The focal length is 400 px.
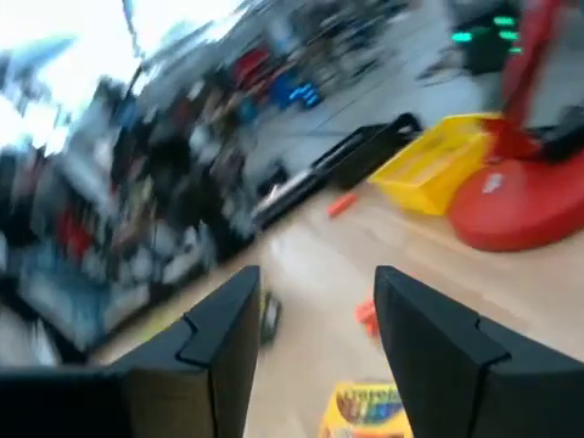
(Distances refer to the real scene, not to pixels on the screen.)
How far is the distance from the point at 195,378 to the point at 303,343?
1.289 feet

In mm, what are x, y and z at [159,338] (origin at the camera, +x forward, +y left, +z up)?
(64, 22, -20)

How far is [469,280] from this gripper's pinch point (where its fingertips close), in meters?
0.302

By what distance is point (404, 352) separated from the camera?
0.087 m

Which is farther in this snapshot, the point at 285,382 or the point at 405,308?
the point at 285,382

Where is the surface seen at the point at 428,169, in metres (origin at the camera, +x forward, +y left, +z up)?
(0.569, -0.196, 0.071)

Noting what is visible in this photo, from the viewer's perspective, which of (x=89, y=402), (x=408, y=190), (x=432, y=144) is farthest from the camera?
(x=432, y=144)

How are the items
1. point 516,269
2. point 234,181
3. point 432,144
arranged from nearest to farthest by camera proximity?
point 516,269 < point 432,144 < point 234,181

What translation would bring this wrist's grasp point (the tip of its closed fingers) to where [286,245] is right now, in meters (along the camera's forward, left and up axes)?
(0.561, 0.018, -0.026)

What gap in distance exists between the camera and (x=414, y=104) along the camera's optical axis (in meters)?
3.952

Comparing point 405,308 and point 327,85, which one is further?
point 327,85

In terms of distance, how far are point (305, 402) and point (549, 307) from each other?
8.45 inches

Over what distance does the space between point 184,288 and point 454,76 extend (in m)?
3.954

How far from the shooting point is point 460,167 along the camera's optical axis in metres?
0.476

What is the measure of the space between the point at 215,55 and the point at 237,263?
5048mm

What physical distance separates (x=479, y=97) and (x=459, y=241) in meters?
3.174

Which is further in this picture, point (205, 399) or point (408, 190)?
point (408, 190)

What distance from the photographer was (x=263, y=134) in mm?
5617

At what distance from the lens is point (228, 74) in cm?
528.1

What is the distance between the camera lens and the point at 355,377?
347 millimetres

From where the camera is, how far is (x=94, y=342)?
2.483ft

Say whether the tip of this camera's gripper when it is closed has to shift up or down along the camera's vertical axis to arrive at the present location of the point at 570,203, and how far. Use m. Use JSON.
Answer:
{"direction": "up", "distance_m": 0.031}

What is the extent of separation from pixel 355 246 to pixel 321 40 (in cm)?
548.7

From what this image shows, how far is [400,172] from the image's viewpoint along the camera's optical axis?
0.560 meters

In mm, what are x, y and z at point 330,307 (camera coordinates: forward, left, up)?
(455, -44, -101)

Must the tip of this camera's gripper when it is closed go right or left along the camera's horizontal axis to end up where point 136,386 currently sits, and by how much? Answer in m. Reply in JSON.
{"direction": "left", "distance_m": 0.022}

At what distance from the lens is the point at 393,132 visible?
2.381 ft
